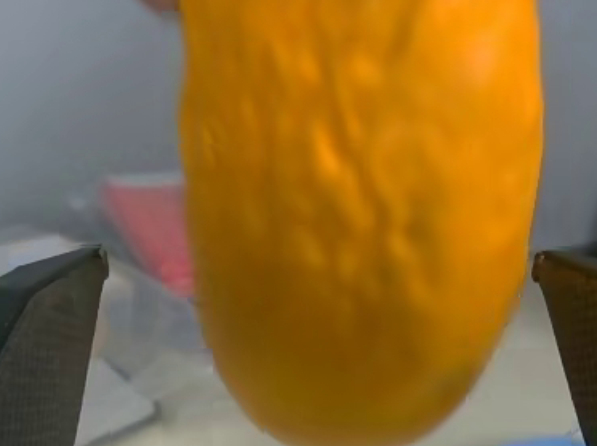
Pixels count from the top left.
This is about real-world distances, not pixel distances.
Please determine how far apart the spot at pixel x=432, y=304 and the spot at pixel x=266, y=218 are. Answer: Best guess: 2.3 centimeters.
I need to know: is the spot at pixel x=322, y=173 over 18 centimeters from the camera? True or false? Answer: false
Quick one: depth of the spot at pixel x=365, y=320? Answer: Close to 7.7 centimeters.
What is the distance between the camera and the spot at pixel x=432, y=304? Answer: The spot at pixel x=432, y=304 sits about 7.8 centimeters away.
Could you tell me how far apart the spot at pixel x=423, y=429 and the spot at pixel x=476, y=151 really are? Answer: 4.1 centimeters or so.
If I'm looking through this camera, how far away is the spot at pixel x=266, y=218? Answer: Its depth is about 7.6 centimeters.
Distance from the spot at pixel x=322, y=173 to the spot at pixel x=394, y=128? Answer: About 0.9 centimeters apart.
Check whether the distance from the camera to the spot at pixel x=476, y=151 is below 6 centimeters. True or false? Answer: false
